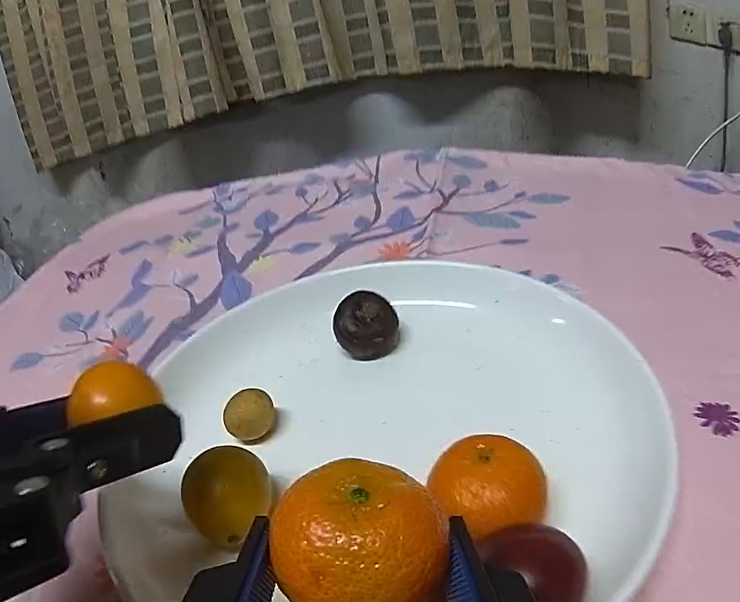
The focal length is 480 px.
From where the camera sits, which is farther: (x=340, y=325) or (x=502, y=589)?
(x=340, y=325)

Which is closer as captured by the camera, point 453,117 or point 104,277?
point 104,277

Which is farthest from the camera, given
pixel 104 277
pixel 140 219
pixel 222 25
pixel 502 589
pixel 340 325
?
pixel 222 25

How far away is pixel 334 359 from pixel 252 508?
11.8 cm

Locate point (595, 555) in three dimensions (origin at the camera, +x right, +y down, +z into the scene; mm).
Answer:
(82, 86, 140)

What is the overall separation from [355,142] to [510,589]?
3.284 feet

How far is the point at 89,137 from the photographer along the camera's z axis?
96.1cm

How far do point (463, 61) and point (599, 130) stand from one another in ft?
1.023

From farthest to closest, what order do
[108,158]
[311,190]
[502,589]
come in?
[108,158], [311,190], [502,589]

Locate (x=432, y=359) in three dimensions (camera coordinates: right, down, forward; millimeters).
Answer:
(34, 32, 261)

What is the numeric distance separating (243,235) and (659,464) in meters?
0.400

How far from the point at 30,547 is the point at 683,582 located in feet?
0.668

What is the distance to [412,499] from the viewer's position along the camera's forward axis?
98mm

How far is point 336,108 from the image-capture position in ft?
3.157

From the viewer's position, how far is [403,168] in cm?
51.6

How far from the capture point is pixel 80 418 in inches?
5.26

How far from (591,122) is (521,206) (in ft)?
2.018

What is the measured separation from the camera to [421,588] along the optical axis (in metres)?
0.088

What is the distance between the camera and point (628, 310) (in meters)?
0.279

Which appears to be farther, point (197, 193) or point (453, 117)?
point (453, 117)

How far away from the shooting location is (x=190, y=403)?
0.810ft

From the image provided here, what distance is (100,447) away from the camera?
109 millimetres

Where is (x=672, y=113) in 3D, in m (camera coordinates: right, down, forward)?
(0.620, -0.432, 0.813)
